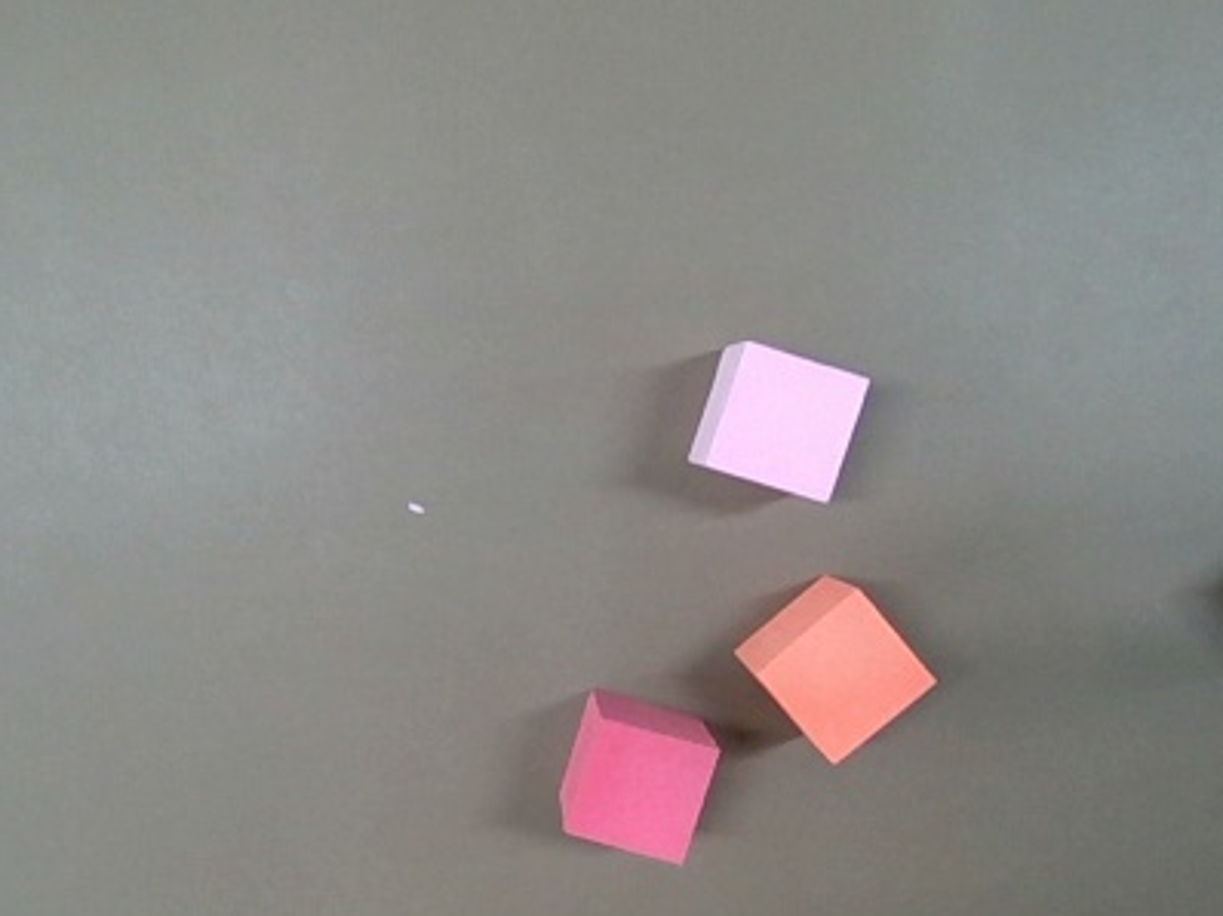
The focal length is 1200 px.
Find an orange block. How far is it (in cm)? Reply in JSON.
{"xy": [831, 656], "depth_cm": 56.1}
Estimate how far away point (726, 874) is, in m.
0.635
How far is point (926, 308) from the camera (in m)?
0.601
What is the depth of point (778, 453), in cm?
54.9
